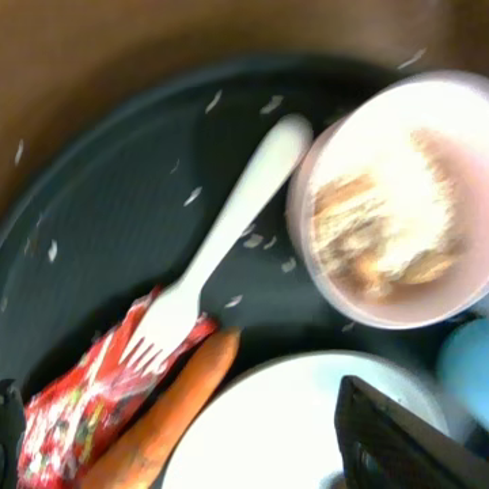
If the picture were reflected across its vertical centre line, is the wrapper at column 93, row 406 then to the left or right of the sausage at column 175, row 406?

right

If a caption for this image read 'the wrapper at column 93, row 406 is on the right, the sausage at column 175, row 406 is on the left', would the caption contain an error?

yes

